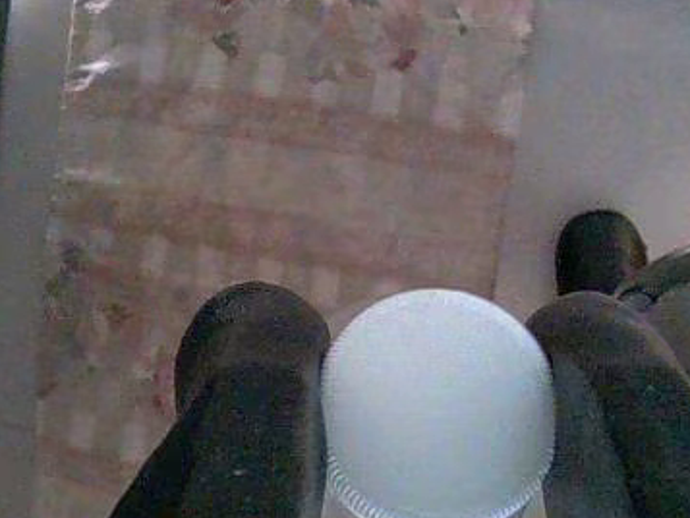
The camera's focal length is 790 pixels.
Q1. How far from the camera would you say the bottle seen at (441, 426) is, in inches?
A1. 3.4 in

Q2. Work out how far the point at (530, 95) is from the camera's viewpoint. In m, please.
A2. 0.620 m

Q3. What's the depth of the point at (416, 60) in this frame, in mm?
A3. 635 mm

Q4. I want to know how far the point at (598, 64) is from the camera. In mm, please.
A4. 608 mm

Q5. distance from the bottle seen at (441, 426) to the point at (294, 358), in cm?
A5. 1.8 cm

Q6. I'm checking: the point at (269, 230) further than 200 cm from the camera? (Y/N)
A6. N

